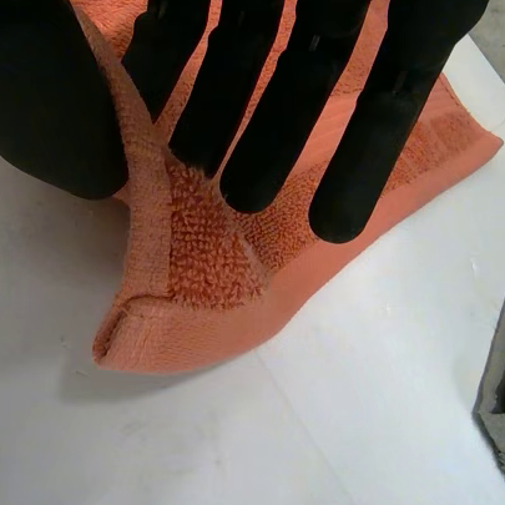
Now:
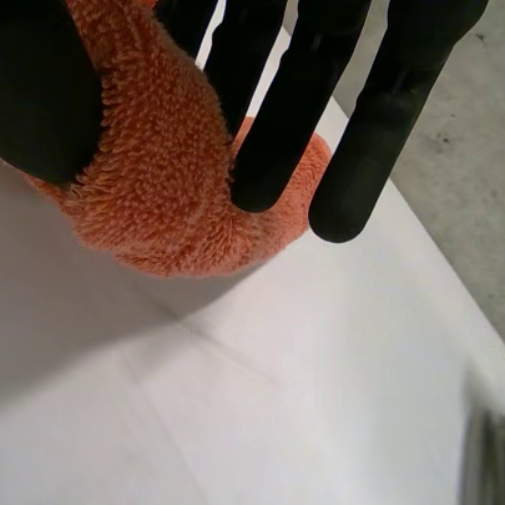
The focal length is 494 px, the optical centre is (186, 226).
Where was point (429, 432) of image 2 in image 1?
[472, 249]
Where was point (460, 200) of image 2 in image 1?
out of view
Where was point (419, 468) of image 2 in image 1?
[455, 277]
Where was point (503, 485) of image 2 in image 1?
out of view
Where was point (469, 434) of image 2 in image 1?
out of view
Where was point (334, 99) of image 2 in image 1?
out of view
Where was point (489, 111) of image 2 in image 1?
out of view
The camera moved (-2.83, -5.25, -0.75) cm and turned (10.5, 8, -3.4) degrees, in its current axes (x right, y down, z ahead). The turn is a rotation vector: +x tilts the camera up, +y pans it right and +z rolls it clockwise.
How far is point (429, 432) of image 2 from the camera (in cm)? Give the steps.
Match in image 1: (472, 249)
Lens distortion: small
With the camera's turn undone = (472, 249) rotated by (-10.5, -8, 3.4) degrees = (388, 351)
Disparity in y = 351 - 432 = -81 px
Pixels from centre = 351 - 226 = 125 px
Depth = (focal length * move down - pixels from centre * move ahead) / disparity = (494 * (-5.25) - 125 * (-0.75)) / (-81) = (-2593.5 - (-93.75)) / (-81) = -2499.75 / (-81) = 30.9 cm
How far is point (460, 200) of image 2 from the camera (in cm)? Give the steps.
Match in image 1: out of view, so can't triangulate
Estimated depth: about 58.8 cm
